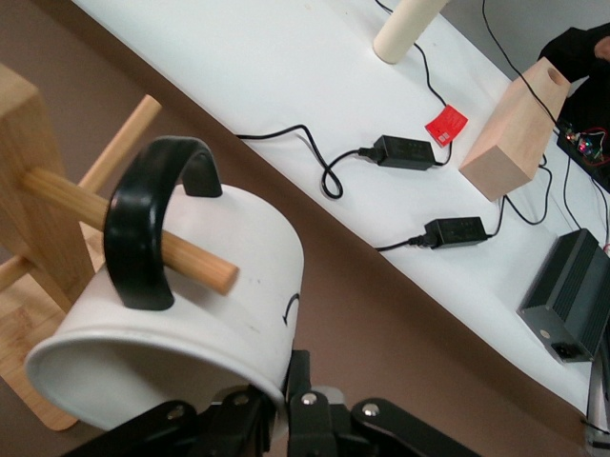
Query: depth of the wooden block seen at (515, 129)
Result: 71.7 cm
Query: How far off is the surface at (200, 121) from whoever took this picture?
Result: 51.2 cm
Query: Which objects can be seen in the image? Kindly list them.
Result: Mug, wooden rack, gripper, table, power adapters, cables, red tag, wooden block, cream cylinder, dark metal box
Query: Which has the lower depth value, the surface at (66, 349) or the surface at (152, 147)?
Result: The surface at (152, 147)
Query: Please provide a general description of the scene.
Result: A white mug with a black handle hangs on a peg of a wooden rack, with black gripper fingers at its rim. Behind it, a white table holds black power adapters with cables, a wooden block with a hole, and a dark metal box. Part of a person in dark clothing is visible at the edge of the view.
Query: nearer the camera? the surface at (500, 261) or the surface at (418, 347)
Result: The surface at (418, 347)
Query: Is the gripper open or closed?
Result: Closed on the rim of the mug
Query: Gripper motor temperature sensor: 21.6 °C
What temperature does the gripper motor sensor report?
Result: 21.6 °C
